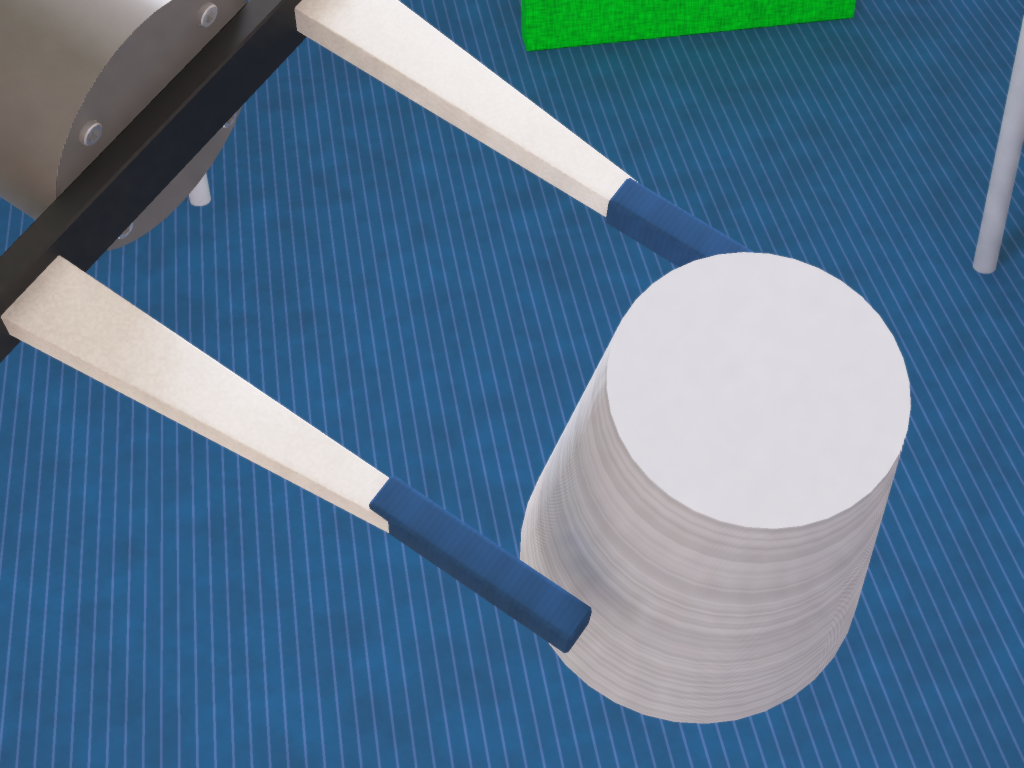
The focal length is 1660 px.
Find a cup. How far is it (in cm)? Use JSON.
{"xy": [723, 487], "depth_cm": 25.9}
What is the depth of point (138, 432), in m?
1.895
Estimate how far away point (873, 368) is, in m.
0.269
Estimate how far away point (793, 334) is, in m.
0.271
